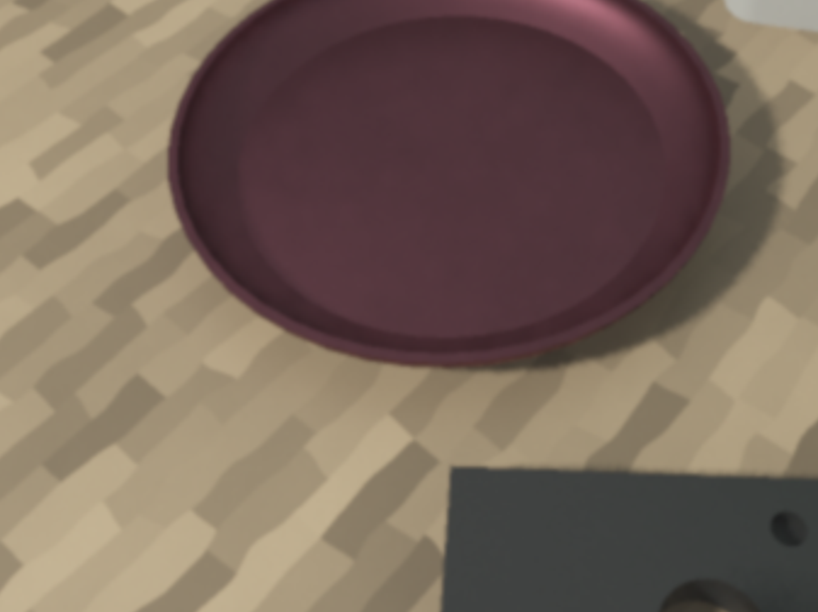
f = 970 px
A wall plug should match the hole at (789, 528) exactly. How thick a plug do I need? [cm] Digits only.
1
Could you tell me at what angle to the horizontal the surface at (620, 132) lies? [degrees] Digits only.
0
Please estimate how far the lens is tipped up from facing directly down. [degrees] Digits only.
34
